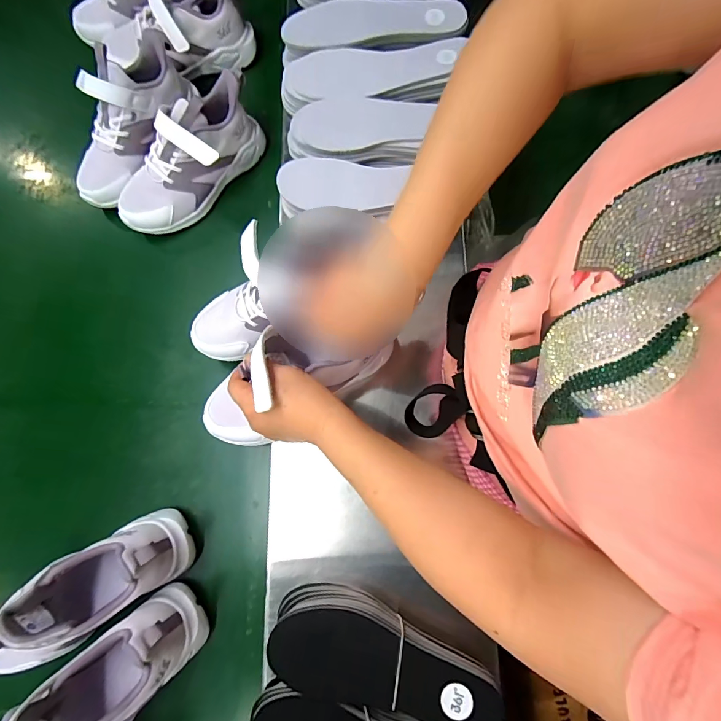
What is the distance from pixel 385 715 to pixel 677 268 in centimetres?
41.7

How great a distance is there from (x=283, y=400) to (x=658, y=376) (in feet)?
0.796

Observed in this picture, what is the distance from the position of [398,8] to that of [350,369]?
51.3 centimetres

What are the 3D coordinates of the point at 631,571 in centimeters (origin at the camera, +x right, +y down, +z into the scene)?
(11.6, 9.1, 16.8)

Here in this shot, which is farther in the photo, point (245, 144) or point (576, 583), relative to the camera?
point (245, 144)

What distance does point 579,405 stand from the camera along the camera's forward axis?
0.182 metres

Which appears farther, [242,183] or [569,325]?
[242,183]

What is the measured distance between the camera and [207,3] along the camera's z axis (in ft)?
1.849

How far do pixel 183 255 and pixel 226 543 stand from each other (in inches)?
14.65

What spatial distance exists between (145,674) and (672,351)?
18.98 inches

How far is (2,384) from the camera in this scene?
0.506m

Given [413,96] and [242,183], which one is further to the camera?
[242,183]

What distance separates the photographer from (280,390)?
1.044 feet

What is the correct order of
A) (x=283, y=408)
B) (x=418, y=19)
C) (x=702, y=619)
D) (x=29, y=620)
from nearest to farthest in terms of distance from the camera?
(x=702, y=619), (x=283, y=408), (x=29, y=620), (x=418, y=19)

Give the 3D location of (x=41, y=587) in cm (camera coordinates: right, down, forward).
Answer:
(-29.5, 21.0, 36.1)

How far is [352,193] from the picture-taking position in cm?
46.8

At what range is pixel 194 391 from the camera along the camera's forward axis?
1.587 ft

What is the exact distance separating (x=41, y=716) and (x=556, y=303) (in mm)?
540

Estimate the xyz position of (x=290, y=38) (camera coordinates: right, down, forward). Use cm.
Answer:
(-9.3, -42.7, 51.8)

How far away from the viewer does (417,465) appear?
11.70 inches

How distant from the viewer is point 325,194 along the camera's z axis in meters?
0.468

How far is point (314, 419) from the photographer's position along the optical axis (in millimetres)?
310

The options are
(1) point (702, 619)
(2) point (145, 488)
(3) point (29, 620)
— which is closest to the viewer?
(1) point (702, 619)
